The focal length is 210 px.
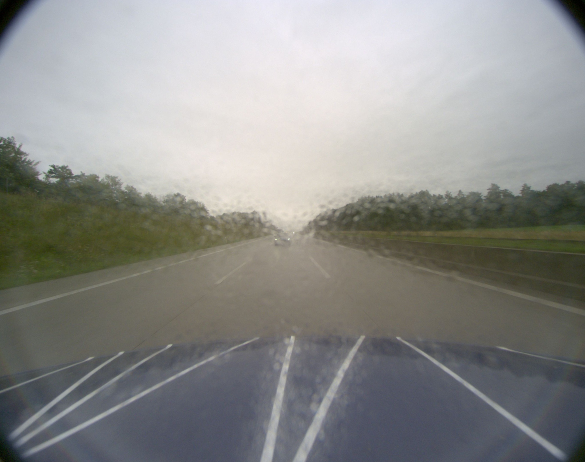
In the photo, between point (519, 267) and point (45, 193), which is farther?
point (45, 193)

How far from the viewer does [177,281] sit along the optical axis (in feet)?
24.4

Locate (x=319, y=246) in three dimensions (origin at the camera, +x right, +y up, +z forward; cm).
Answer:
(261, -136, 2049)

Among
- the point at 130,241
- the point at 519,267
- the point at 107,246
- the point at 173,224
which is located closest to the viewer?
the point at 519,267

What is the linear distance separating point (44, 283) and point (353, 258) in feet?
43.6

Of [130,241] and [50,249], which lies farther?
[130,241]

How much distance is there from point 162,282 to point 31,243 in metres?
11.5

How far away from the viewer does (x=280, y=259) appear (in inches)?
477

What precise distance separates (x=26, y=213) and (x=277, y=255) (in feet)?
59.7

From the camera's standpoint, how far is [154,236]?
75.6ft

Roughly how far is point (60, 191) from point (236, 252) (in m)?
22.3

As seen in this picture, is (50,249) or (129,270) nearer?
(129,270)

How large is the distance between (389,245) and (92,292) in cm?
1297

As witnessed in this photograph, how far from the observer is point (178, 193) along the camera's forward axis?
41.8m

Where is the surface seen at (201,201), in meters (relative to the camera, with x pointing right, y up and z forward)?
(-25.94, 8.96, 57.72)

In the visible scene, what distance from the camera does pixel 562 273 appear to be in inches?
169

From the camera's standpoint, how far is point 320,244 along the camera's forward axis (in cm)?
2400

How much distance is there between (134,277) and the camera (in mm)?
8450

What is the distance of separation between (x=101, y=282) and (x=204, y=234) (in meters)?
28.1

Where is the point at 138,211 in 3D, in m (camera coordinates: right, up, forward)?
(-22.52, 3.17, 29.84)

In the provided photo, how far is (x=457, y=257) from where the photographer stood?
7.03 m

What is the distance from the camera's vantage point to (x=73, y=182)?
936 inches

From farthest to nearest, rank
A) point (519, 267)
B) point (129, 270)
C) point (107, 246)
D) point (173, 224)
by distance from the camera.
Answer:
point (173, 224) > point (107, 246) > point (129, 270) > point (519, 267)
